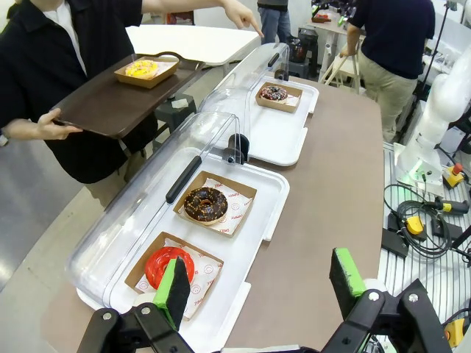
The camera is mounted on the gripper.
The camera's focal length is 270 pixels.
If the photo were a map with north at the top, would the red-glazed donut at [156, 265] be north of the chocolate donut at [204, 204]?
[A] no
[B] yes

[A]

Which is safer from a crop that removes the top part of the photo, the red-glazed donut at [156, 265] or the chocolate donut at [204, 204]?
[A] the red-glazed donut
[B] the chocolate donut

[A]

